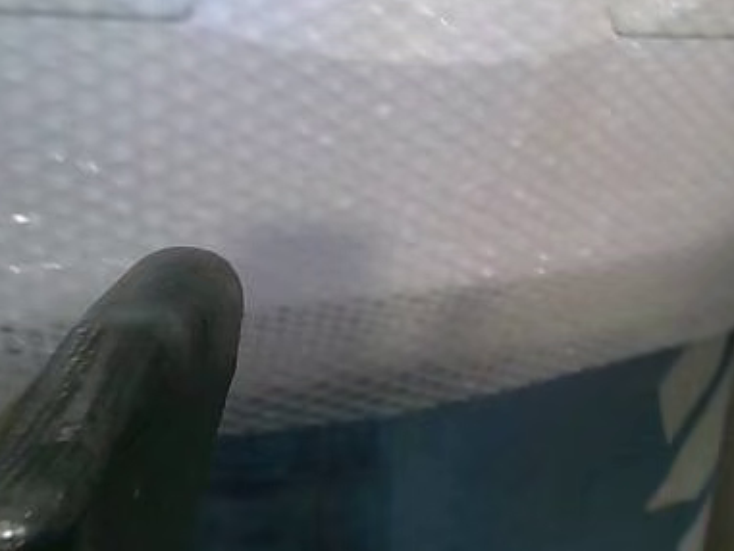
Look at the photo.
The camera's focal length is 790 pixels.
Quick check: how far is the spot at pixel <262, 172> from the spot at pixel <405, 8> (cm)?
7.1 cm
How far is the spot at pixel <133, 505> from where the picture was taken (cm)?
Around 6.9 cm.
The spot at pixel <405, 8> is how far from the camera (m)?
I'd say 0.242 m.
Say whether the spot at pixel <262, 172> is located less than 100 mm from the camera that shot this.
no
